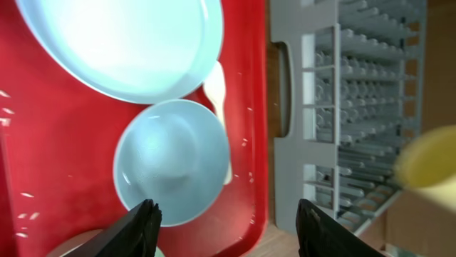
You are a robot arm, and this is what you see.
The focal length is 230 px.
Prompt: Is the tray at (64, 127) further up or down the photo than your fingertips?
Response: up

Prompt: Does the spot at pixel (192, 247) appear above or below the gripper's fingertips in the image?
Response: below

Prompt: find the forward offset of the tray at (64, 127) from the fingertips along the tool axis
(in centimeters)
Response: 10.6 cm

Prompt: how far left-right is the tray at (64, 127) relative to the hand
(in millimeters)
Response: left: 140 mm

